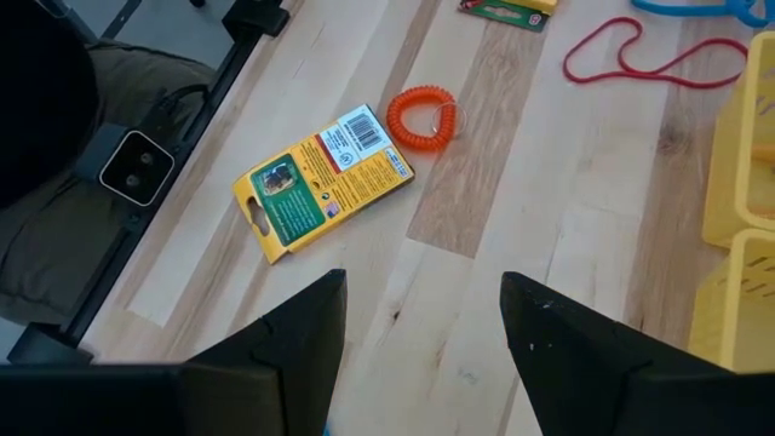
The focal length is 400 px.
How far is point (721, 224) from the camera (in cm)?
19.7
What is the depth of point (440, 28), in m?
0.32
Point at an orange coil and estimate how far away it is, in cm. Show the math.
Location: (418, 96)
Endpoints: (386, 118), (455, 118)
Apparent size = 455 - 386 = 69 px
Actual size ~ 4.9 cm
Depth = focal length * actual size / apparent size = 400 * 4.9 / 69 = 28.4 cm
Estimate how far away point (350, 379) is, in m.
0.23
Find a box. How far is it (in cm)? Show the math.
Location: (308, 188)
Endpoints: (250, 224), (389, 139)
Apparent size = sqrt((389 - 250)**2 + (224 - 139)**2) = 163 px
Actual size ~ 11.2 cm
Depth = focal length * actual size / apparent size = 400 * 11.2 / 163 = 27.5 cm
